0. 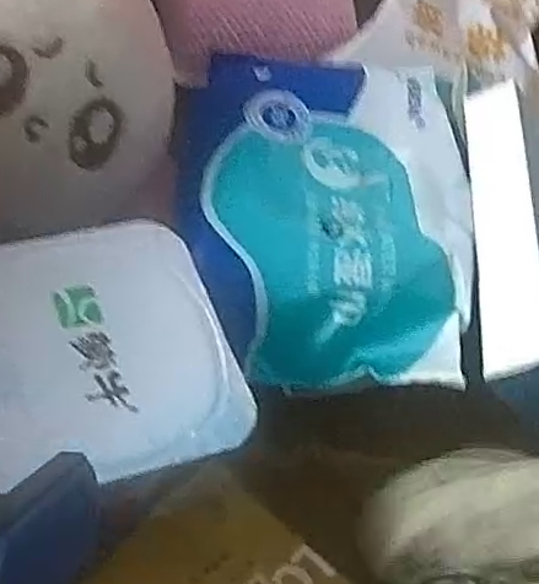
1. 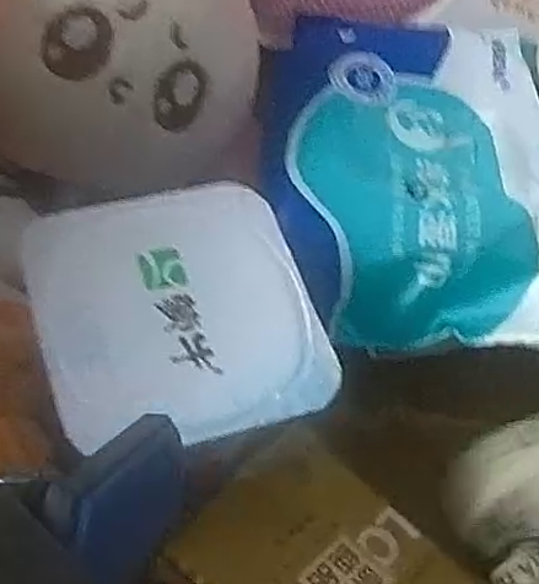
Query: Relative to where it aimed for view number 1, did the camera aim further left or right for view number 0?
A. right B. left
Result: A
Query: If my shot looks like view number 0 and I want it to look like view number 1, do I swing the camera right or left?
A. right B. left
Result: B
